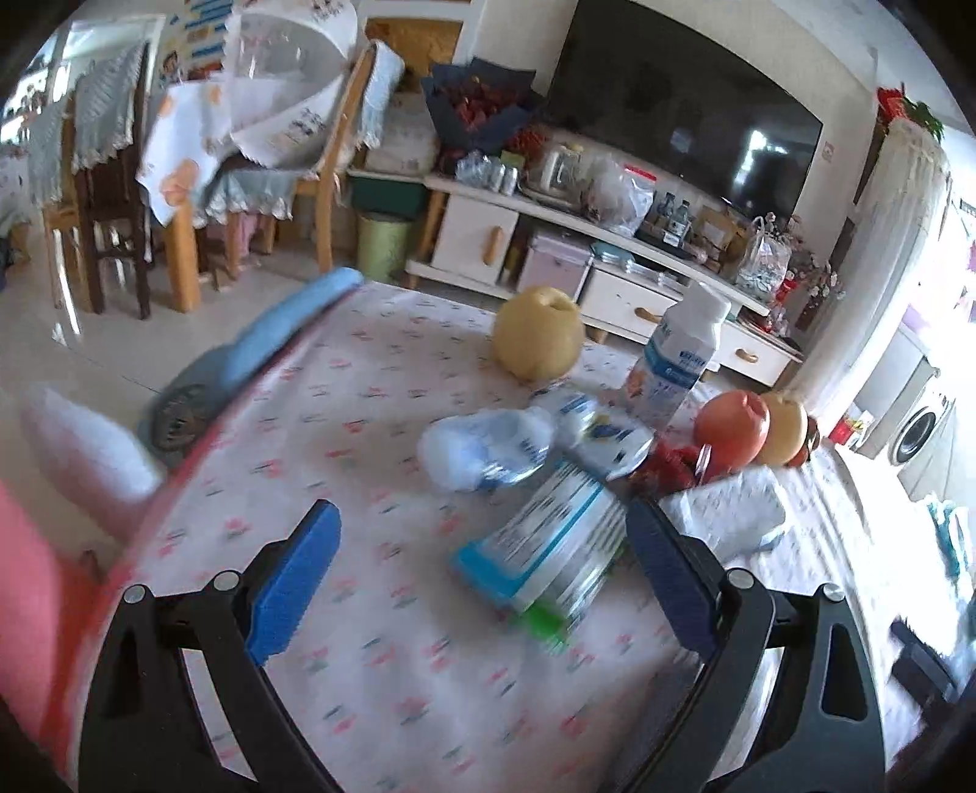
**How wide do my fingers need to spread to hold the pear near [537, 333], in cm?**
7.6 cm.

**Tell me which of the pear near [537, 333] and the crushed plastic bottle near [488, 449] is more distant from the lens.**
The pear.

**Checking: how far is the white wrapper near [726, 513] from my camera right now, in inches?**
7.6 in.

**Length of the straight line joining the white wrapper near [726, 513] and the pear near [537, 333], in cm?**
19.1 cm.

